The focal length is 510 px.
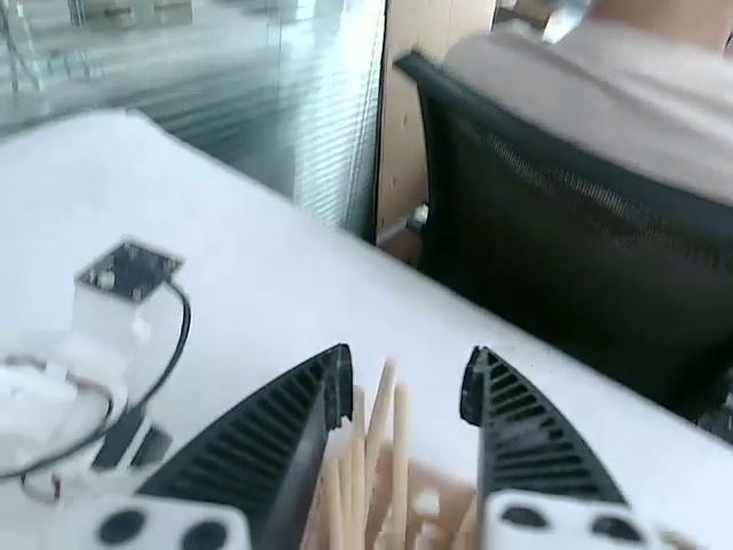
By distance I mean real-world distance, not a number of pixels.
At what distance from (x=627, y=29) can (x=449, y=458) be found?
40.8 cm

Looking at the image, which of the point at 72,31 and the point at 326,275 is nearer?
the point at 326,275

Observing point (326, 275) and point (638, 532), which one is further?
point (326, 275)

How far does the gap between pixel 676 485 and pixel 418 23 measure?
0.946 metres

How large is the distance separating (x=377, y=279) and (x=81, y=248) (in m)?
0.266

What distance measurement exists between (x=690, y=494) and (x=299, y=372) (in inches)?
14.80

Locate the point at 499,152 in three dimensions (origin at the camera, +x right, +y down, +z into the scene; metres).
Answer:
(0.117, -0.117, 0.493)

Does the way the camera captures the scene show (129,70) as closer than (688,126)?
No

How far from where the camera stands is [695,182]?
41.8cm

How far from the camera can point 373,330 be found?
17.47 inches

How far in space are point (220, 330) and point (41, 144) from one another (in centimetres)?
34.5

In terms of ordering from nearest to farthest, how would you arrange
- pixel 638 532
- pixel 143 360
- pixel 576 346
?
1. pixel 638 532
2. pixel 143 360
3. pixel 576 346

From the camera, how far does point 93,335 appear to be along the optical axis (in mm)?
261

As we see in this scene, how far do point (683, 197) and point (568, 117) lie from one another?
124 millimetres

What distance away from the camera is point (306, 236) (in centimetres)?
52.7

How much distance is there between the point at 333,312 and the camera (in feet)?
1.483

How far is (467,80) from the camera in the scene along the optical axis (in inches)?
20.57

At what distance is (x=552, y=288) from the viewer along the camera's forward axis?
557 mm

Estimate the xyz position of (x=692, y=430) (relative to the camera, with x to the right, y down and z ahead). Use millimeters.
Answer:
(253, 124, 417)

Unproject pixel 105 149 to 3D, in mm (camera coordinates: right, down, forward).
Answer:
(-306, -142, 584)

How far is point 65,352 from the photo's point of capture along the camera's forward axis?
0.835 ft

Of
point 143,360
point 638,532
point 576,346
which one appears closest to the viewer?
point 638,532

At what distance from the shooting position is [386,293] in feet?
1.578
